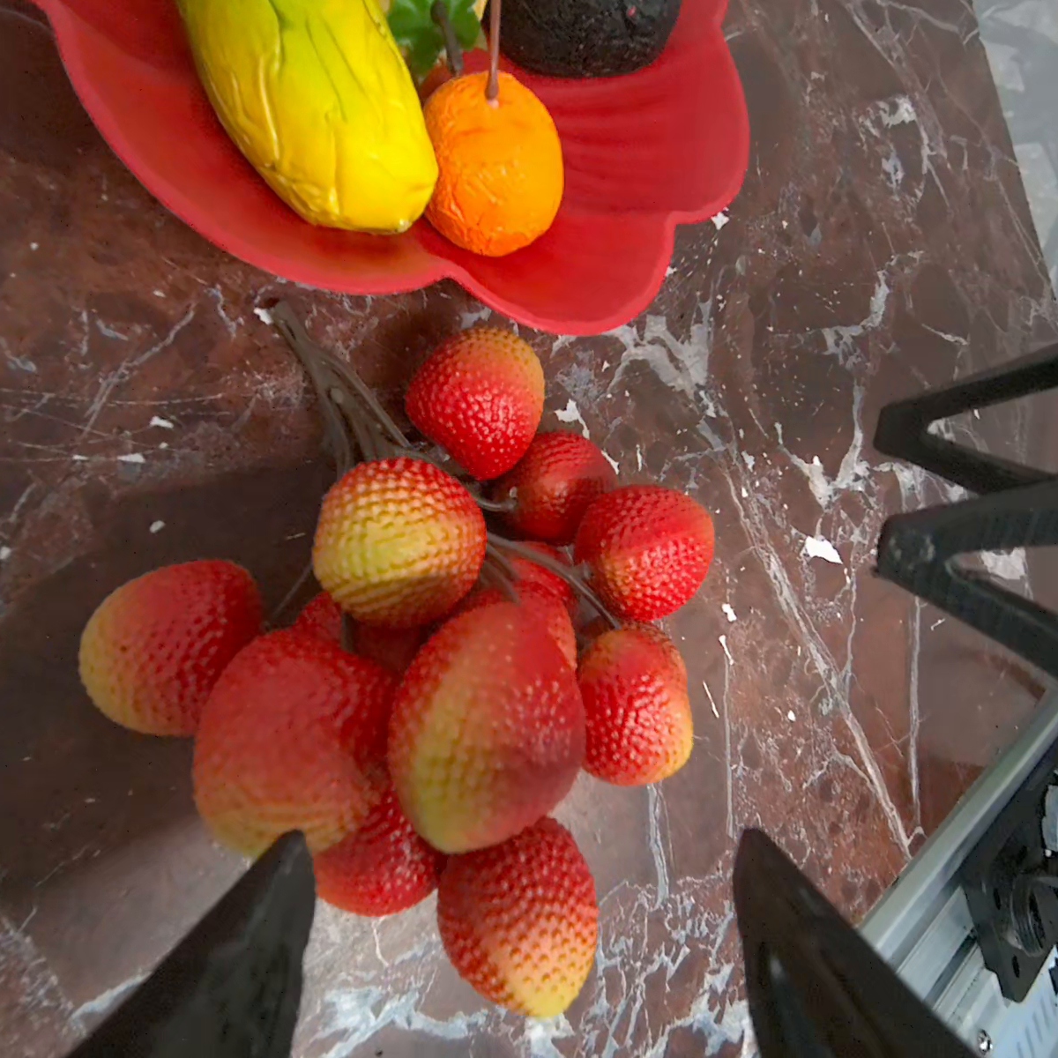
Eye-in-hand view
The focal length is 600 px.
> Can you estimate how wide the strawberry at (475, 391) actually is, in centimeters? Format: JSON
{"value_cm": 3.6}
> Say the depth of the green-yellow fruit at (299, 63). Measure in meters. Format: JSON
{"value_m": 0.141}
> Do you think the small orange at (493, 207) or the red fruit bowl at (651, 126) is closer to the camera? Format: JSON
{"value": "small orange"}
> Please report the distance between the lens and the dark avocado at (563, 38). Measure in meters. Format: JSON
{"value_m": 0.209}
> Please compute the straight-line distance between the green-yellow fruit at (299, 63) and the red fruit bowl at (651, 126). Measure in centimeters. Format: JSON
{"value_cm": 14.3}
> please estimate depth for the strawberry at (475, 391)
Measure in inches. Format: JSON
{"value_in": 6.4}
